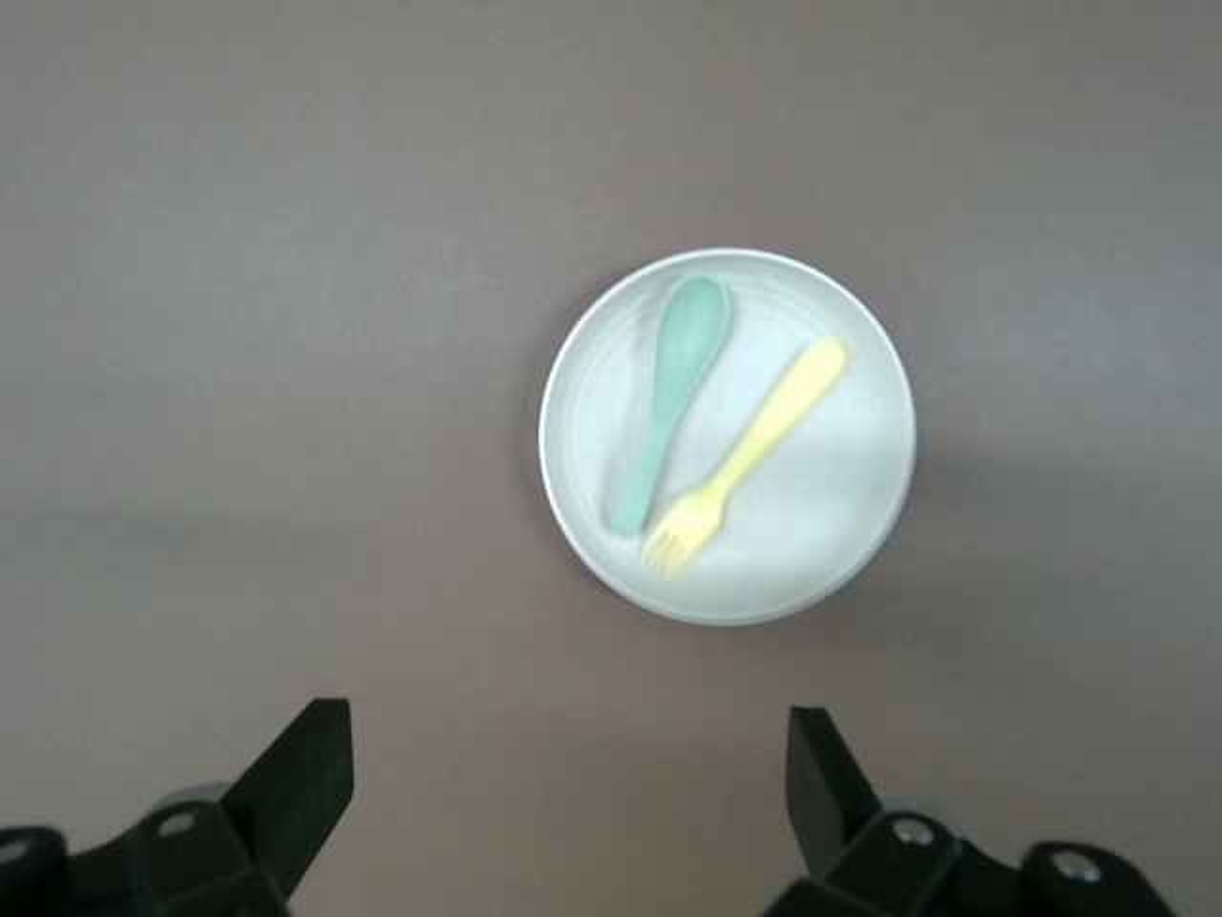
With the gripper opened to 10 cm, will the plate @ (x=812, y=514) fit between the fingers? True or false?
false
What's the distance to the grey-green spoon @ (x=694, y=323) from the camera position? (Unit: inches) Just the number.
15.4
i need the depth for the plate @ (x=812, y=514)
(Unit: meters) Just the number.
0.418
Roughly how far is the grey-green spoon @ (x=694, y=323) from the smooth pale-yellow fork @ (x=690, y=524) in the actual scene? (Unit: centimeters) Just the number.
10.9
